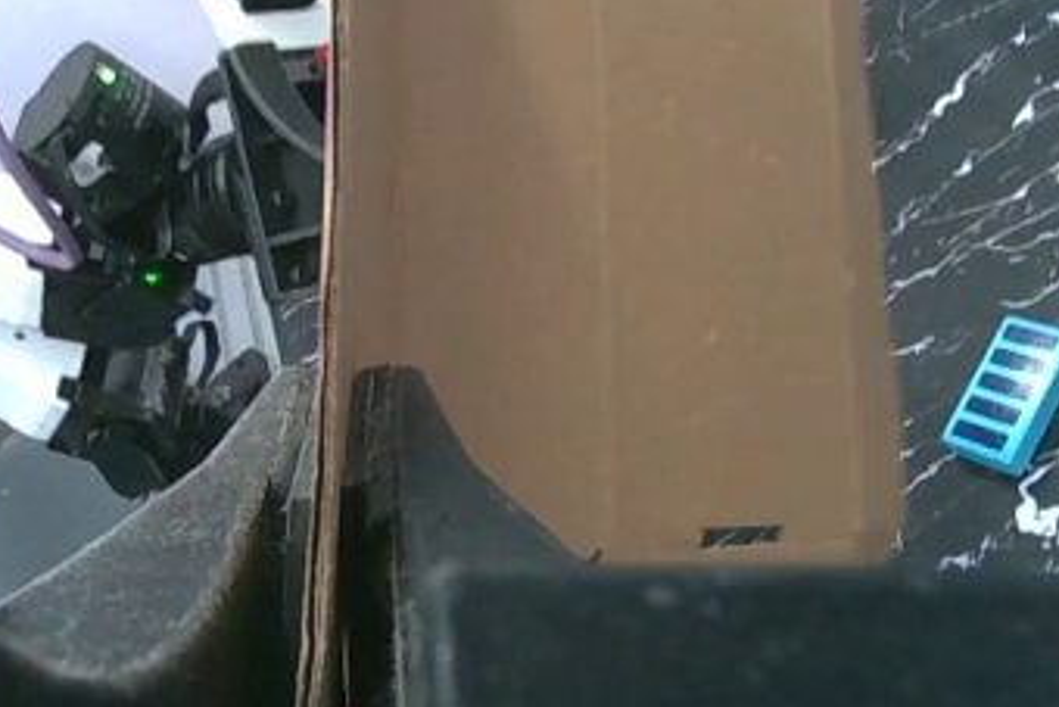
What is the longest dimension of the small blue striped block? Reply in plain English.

It measures roughly 6.1 cm.

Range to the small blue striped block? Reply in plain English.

It's 46.7 cm away.

